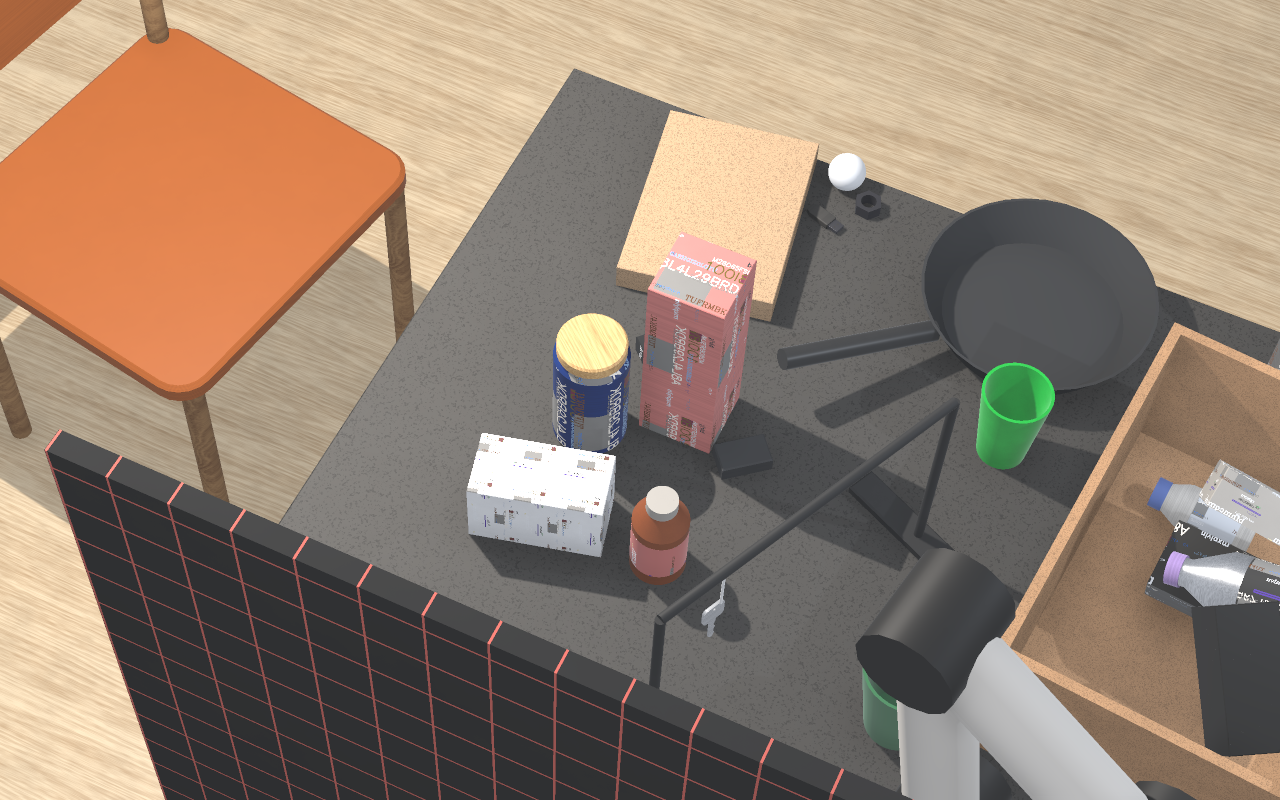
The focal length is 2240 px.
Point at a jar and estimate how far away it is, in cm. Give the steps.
Location: (591, 383)
Opposite edges: (553, 383), (628, 383)
Apparent span = 628 - 553 = 75 px
Real span ≈ 7.0 cm
Depth = focal length × real span / apparent span = 2240 × 7.0 / 75 = 209.1 cm
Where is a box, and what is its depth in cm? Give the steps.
Location: (541, 494)
Opposite edges: (469, 482), (611, 507)
Apparent span = √((611 - 469)² + (507 - 482)²) = 144 px
Real span ≈ 13.4 cm
Depth = focal length × real span / apparent span = 2240 × 13.4 / 144 = 208.4 cm
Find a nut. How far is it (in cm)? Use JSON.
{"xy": [869, 199], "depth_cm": 235.9}
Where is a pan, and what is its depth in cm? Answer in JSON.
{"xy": [1023, 297], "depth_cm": 229.7}
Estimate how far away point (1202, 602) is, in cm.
196.7
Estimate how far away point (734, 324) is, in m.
2.049
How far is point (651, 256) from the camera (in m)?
2.274
